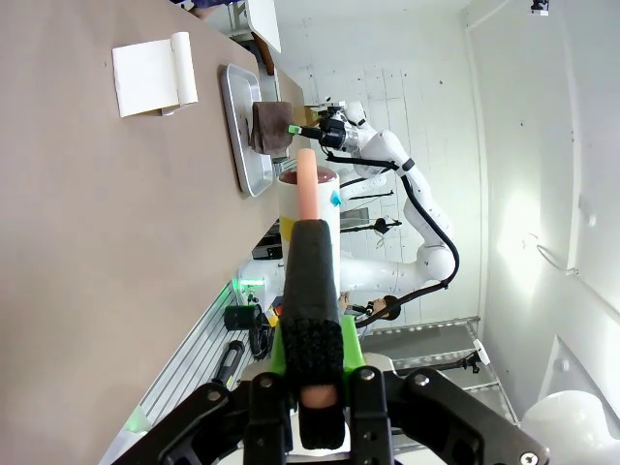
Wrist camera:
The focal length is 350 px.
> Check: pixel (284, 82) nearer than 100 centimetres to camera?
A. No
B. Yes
A.
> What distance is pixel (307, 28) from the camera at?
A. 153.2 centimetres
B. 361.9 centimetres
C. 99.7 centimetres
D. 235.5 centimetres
B.
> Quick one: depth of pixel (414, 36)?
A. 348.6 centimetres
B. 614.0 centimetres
A.
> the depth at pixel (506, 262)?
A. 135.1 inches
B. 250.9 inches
A.
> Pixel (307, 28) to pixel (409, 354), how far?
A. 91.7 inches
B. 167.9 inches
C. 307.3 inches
B.
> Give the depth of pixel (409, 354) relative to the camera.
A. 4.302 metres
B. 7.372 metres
A.
